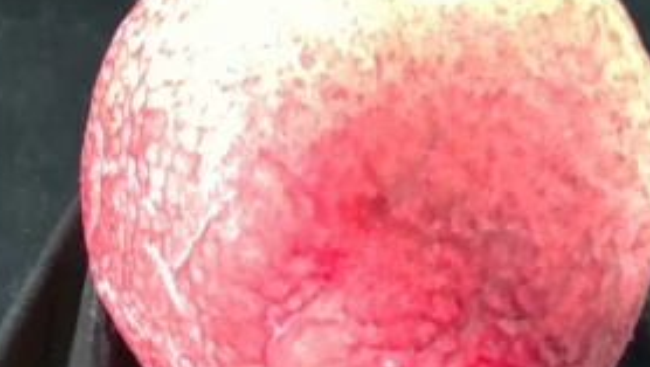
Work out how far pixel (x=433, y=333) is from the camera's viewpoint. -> In camera coordinates, pixel (x=433, y=333) has a depth of 0.070 m.
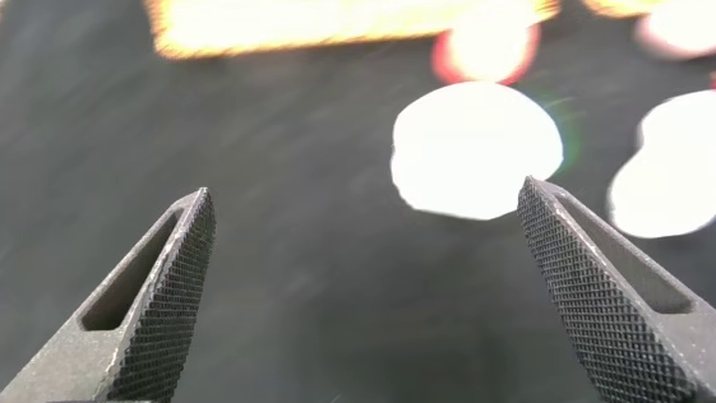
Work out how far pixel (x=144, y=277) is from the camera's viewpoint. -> In camera coordinates, pixel (x=144, y=277) has a depth of 0.088 m.
